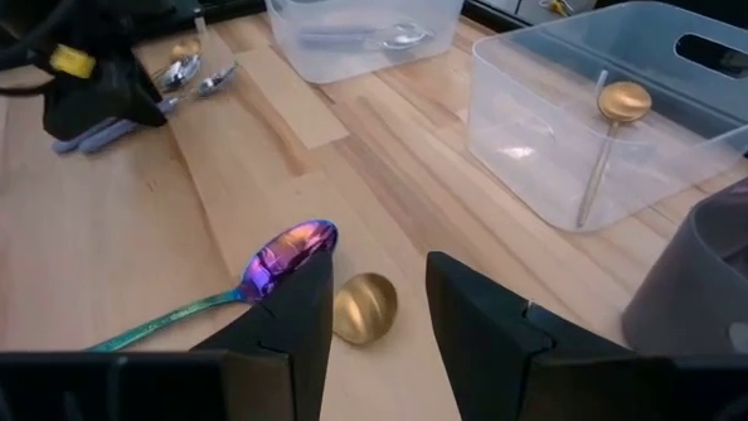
Input: If you numbered the gold spoon @ (365,308) and the teal handle @ (181,319) from left to right, which would get number 1: the teal handle @ (181,319) or the gold spoon @ (365,308)?
Output: The teal handle
Input: Sweeping the teal handle @ (181,319) closer to the gold spoon @ (365,308): fingers go on which side of the teal handle @ (181,319), right or left, in the camera view?
Output: Left
